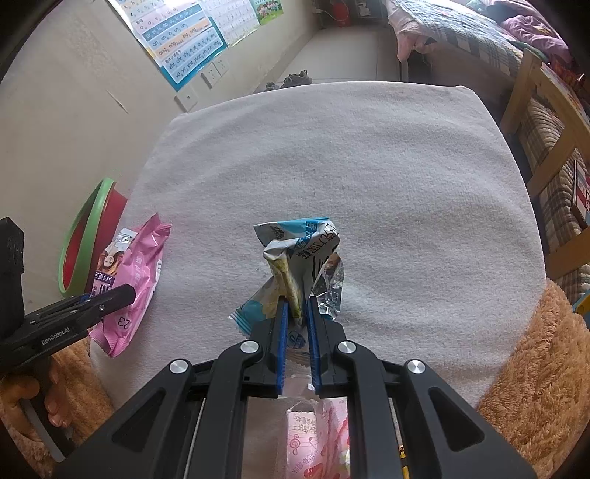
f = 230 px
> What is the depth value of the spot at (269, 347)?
7.9 centimeters
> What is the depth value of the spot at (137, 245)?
18.3 centimeters
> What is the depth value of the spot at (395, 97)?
21.9 centimeters
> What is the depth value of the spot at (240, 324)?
13.6 centimeters
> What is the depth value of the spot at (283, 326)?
9.3 centimeters
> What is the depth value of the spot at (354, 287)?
16.1 centimeters
